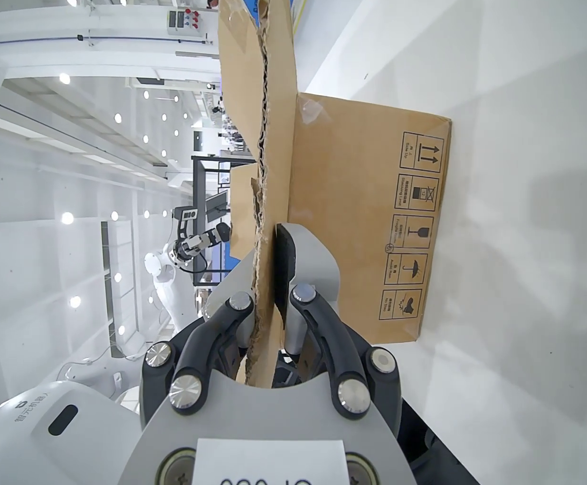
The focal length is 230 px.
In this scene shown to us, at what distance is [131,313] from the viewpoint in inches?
199.66

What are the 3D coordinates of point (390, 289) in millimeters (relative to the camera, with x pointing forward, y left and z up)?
(235, -95, -49)

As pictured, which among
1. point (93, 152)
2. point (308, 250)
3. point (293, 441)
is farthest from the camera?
point (93, 152)

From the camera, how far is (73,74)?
2.88 meters

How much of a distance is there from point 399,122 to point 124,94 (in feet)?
20.44

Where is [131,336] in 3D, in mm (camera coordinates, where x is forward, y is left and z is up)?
(5046, 3851, -2238)

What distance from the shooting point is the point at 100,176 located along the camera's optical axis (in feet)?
13.88

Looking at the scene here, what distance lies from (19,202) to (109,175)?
1873 millimetres

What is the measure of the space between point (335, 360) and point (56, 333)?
17.270 ft

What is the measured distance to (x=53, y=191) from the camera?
3.27m

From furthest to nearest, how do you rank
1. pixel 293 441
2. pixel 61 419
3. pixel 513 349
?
pixel 61 419 > pixel 513 349 > pixel 293 441

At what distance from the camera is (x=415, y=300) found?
246mm

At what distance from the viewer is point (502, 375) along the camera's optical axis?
171 mm

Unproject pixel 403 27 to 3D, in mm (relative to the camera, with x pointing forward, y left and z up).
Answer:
(274, -141, 273)

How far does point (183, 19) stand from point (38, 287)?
4.67 metres

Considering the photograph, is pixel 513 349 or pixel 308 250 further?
pixel 513 349

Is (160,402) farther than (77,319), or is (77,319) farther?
(77,319)

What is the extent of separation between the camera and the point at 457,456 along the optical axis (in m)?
0.20

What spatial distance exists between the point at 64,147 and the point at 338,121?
5107 mm

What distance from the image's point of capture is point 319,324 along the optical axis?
0.08 metres

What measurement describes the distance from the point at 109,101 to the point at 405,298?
19.336ft

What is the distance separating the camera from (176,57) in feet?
10.78

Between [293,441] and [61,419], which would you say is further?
[61,419]
